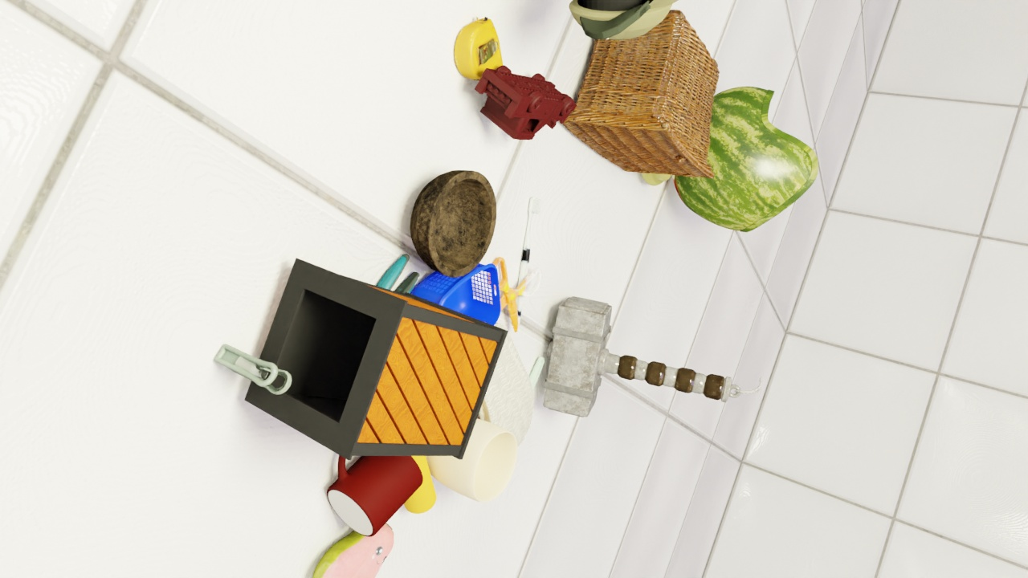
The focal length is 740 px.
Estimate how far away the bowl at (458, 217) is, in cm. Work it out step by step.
Opposite edges: (454, 170), (454, 277)
True size parallel to the image plane ≈ 12.2 cm
Size in pixels = 277 − 170 = 107 px
Depth = focal length × true size / size in pixels = 740 × 12.2 / 107 = 84.4 cm
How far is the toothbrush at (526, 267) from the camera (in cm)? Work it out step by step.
Opposite edges: (536, 197), (518, 319)
True size parallel to the image plane ≈ 17.5 cm
Size in pixels = √((536 − 518)² + (319 − 197)²) = 123 px
Depth = focal length × true size / size in pixels = 740 × 17.5 / 123 = 105.3 cm
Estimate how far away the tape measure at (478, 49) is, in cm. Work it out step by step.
Opposite edges: (478, 19), (478, 80)
True size parallel to the image plane ≈ 6.9 cm
Size in pixels = 80 − 19 = 61 px
Depth = focal length × true size / size in pixels = 740 × 6.9 / 61 = 83.7 cm
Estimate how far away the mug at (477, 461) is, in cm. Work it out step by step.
Opposite edges: (427, 456), (496, 496)
True size parallel to the image plane ≈ 10.5 cm
Size in pixels = √((496 − 427)² + (496 − 456)²) = 80 px
Depth = focal length × true size / size in pixels = 740 × 10.5 / 80 = 97.1 cm
